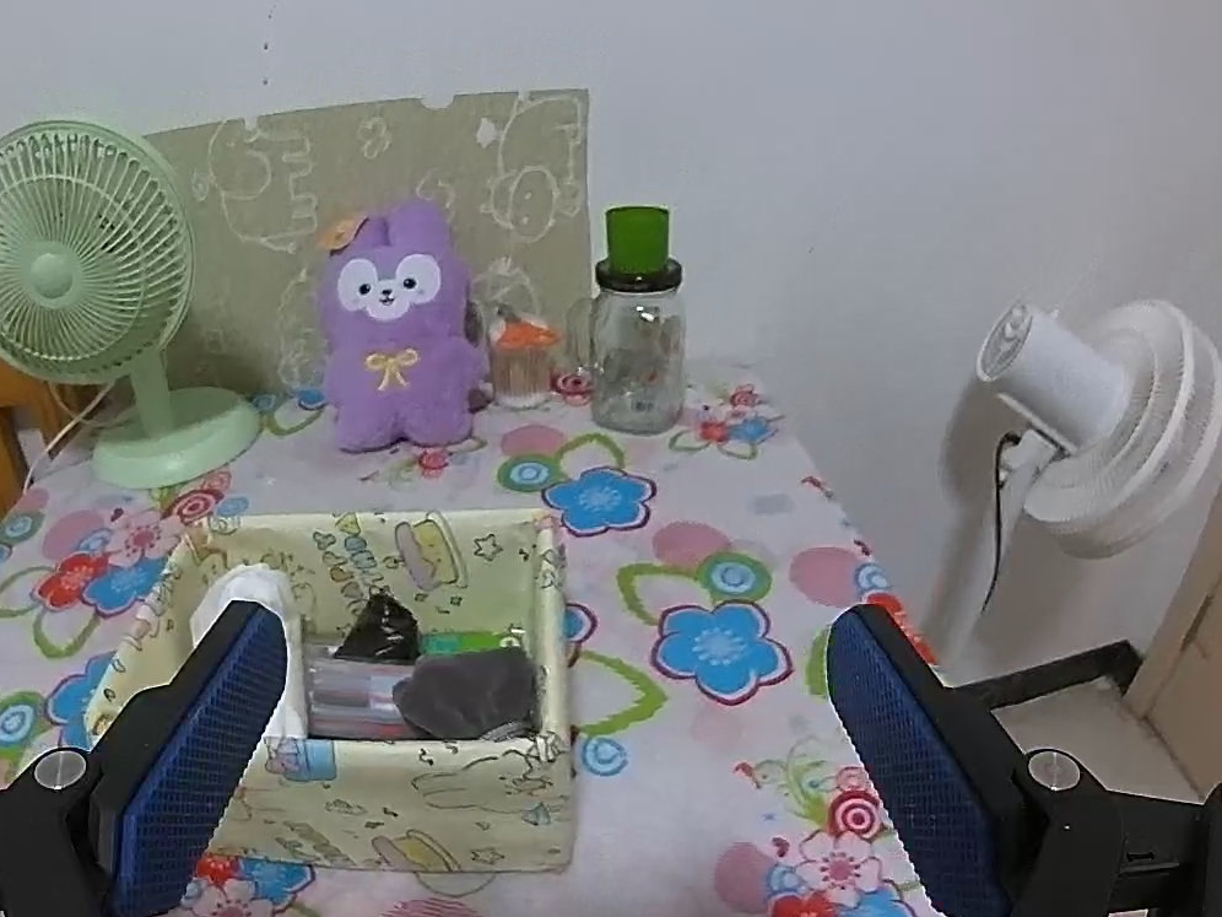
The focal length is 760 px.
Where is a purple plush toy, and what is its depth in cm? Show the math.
Location: (400, 377)
Edges: (325, 330), (464, 320)
Apparent size = √((464 - 325)² + (330 - 320)²) = 139 px
Physical size ≈ 12.2 cm
Depth = focal length · physical size / apparent size = 760 · 12.2 / 139 = 66.7 cm
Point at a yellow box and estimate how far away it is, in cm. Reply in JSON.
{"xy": [475, 576], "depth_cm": 38.0}
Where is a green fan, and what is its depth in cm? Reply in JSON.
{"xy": [66, 221], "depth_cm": 44.5}
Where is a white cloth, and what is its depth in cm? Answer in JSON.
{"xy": [250, 582], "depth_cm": 28.7}
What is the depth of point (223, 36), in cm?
59.4
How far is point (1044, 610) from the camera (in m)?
1.03
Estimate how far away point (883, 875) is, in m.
0.26
